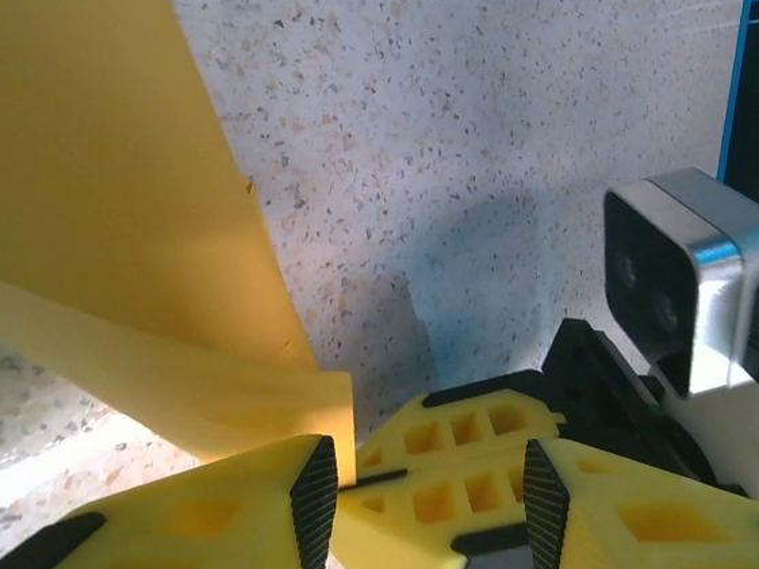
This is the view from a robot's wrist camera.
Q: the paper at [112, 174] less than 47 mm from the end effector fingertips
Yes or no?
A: No.
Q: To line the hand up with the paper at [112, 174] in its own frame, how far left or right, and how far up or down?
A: Left by 59 mm, then up by 44 mm.
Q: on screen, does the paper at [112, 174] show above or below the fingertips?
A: Above.
